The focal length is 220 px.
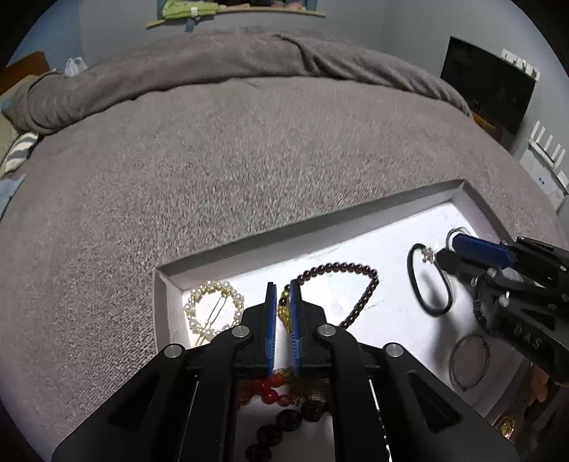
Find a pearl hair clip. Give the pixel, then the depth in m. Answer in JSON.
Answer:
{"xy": [213, 309], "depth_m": 0.130}

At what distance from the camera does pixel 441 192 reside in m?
0.175

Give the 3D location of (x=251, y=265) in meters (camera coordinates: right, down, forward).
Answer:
(-0.022, 0.020, 0.144)

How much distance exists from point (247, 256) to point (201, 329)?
56 mm

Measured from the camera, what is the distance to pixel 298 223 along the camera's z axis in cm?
13.6

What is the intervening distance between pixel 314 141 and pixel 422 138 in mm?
214

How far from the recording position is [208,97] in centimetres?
35.8

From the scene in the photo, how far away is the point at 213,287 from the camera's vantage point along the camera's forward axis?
0.136 m

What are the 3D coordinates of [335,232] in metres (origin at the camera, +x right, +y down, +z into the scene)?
(0.036, -0.002, 0.154)

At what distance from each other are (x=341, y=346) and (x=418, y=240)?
0.480 ft

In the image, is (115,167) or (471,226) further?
(115,167)

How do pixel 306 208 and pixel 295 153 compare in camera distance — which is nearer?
pixel 306 208

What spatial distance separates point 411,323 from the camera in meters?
0.126

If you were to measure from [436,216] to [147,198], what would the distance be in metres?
0.293

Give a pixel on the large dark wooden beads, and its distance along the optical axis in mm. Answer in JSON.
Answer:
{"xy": [281, 423], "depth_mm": 85}

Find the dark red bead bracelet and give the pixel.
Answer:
(356, 281)

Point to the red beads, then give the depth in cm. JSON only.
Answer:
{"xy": [270, 393], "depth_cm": 9.8}

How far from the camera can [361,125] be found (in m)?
0.300

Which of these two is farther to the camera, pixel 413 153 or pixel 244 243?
pixel 413 153

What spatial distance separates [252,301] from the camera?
0.450ft

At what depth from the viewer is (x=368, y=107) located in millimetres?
359
